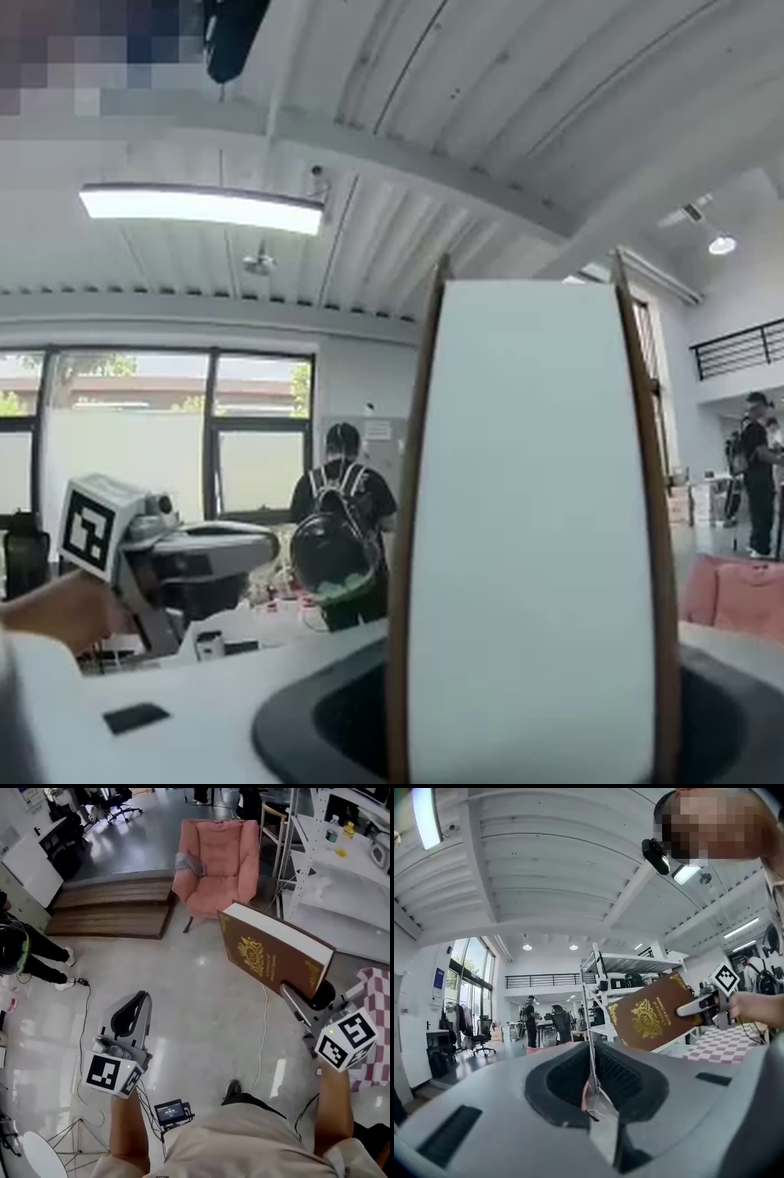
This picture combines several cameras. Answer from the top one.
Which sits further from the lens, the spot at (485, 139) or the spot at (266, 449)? spot at (266, 449)
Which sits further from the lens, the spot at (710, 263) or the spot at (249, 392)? spot at (710, 263)
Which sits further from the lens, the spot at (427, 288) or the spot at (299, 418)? spot at (299, 418)
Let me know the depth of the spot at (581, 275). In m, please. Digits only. 5.45
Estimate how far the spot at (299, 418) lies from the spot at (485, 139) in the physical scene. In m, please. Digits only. 2.83
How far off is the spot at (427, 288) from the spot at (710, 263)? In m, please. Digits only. 6.98
